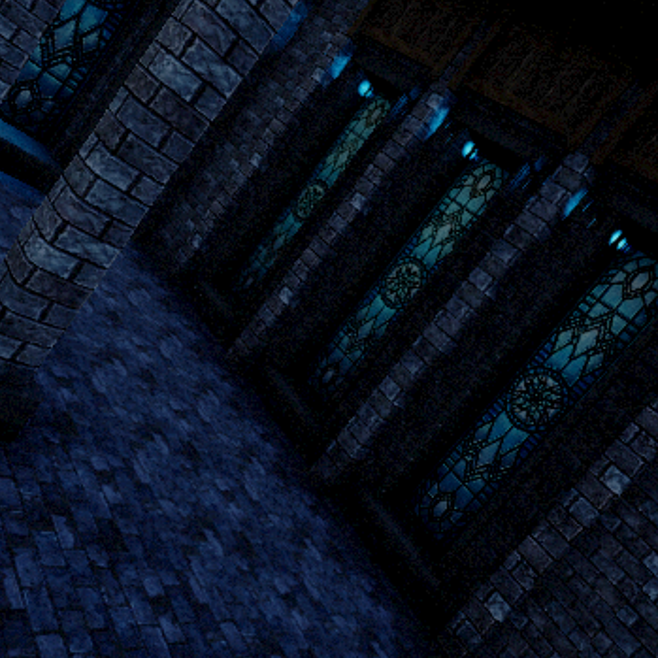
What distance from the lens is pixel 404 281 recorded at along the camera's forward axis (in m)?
9.50

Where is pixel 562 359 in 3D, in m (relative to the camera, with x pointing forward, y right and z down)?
(7.38, 3.02, 0.40)

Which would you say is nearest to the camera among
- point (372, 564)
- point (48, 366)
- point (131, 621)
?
point (131, 621)

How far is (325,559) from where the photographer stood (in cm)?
703

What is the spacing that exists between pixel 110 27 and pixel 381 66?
4826 mm

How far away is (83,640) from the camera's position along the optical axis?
4167 millimetres

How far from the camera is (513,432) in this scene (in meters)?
7.45

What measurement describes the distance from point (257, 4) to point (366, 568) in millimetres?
6111

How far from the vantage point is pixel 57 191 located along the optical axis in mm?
5033

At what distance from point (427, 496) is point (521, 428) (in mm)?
1605

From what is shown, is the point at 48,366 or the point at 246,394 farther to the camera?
the point at 246,394

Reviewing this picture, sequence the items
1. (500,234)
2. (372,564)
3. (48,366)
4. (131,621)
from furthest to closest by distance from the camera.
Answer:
(500,234) → (372,564) → (48,366) → (131,621)

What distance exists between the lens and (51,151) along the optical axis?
40.1ft

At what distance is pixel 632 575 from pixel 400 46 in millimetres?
9063

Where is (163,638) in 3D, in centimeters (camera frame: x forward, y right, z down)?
(456, -122, 234)

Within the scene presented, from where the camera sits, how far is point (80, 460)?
19.3ft

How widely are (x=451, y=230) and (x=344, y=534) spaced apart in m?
4.77

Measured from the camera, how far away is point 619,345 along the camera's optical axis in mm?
6970

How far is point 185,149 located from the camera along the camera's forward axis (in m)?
4.99

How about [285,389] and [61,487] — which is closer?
[61,487]

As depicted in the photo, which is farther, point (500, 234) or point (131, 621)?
point (500, 234)

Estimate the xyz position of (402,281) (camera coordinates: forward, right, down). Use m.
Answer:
(9.53, 1.22, -0.70)

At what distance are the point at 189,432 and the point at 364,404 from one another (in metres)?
2.37
